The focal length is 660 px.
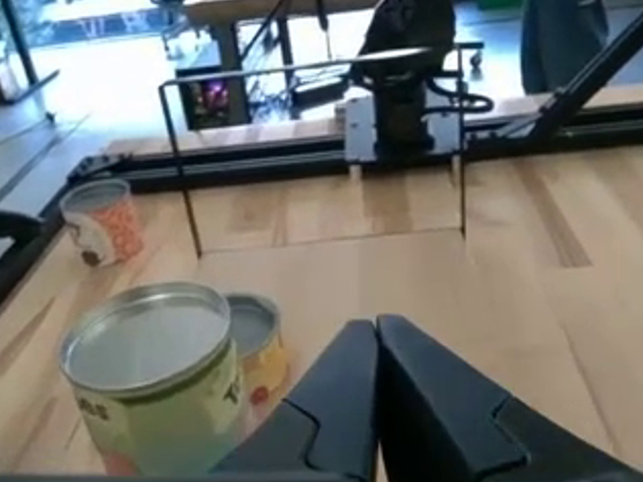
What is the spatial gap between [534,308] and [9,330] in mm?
411

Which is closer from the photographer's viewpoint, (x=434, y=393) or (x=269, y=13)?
(x=434, y=393)

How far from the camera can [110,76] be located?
15.094ft

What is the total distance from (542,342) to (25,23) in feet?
16.122

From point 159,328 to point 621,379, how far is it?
28.9 centimetres

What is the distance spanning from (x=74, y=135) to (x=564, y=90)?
11.105 feet

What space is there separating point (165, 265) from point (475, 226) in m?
0.277

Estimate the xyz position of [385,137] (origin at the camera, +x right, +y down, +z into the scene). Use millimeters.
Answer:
(68, -112, 708)

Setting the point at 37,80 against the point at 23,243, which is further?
the point at 37,80

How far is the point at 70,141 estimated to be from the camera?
3524mm

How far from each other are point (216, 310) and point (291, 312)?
23.8 centimetres

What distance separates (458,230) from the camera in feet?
1.907

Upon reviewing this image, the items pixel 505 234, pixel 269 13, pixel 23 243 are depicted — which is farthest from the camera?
pixel 269 13

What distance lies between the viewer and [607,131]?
690mm

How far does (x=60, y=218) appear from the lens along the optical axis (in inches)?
27.05

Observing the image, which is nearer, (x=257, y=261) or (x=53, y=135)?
(x=257, y=261)

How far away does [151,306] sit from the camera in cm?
27.8

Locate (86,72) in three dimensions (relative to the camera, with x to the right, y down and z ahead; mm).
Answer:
(-1709, -1228, 4724)

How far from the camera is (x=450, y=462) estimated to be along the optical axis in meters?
0.067

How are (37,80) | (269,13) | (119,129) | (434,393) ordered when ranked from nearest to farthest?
(434,393)
(269,13)
(119,129)
(37,80)

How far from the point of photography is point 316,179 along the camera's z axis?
0.712 metres

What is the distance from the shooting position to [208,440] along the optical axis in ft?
0.834

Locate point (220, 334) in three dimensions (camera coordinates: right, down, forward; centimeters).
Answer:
(-3.9, 3.6, 25.5)
